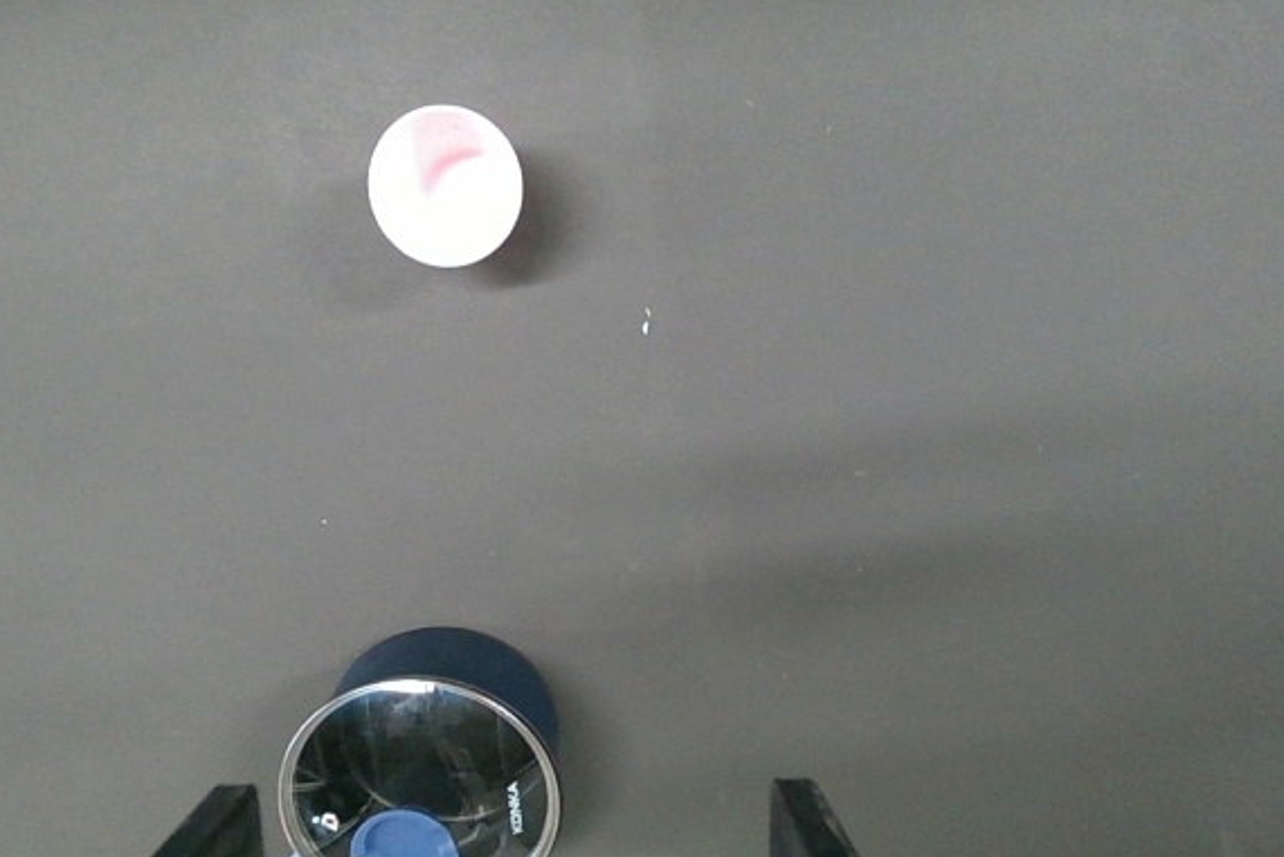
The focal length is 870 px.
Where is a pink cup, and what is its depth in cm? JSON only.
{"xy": [446, 187], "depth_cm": 50.1}
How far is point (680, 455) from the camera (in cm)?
55.0
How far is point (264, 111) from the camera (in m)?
0.495
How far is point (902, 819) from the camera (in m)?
0.626
